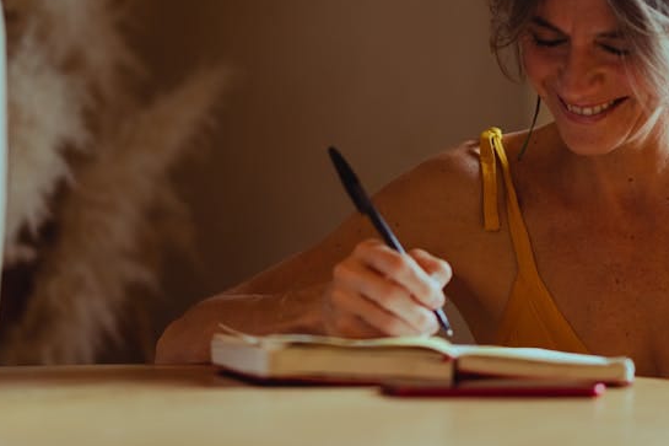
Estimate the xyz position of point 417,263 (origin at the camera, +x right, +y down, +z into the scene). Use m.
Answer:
(0.07, 0.03, 1.27)

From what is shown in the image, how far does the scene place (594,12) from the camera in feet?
5.13

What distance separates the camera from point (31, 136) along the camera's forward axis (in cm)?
233

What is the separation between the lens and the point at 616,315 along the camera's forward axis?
166cm

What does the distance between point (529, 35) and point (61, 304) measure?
109cm

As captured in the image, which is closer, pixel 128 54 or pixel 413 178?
pixel 413 178

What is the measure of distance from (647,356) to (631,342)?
2 centimetres

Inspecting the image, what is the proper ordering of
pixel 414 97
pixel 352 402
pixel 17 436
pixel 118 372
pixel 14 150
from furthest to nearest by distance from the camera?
pixel 414 97
pixel 14 150
pixel 118 372
pixel 352 402
pixel 17 436

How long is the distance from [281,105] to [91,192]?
0.53 m

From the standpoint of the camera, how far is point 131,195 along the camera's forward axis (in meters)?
2.51

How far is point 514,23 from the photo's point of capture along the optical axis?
5.33 feet

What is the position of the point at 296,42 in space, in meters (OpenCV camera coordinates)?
(-0.07, -0.33, 2.88)

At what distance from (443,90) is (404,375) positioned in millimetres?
1642

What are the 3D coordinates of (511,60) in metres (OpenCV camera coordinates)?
(0.29, -0.26, 2.60)

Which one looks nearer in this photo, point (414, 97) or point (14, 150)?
point (14, 150)

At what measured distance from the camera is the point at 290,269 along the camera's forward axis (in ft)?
5.53

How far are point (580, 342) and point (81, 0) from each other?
1.12m

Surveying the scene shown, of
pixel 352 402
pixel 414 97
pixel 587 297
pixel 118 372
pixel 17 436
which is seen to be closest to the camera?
pixel 17 436

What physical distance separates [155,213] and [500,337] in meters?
1.09

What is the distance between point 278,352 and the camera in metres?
1.13

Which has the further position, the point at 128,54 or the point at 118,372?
the point at 128,54

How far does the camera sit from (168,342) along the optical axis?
4.94 feet

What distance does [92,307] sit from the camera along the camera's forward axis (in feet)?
8.13
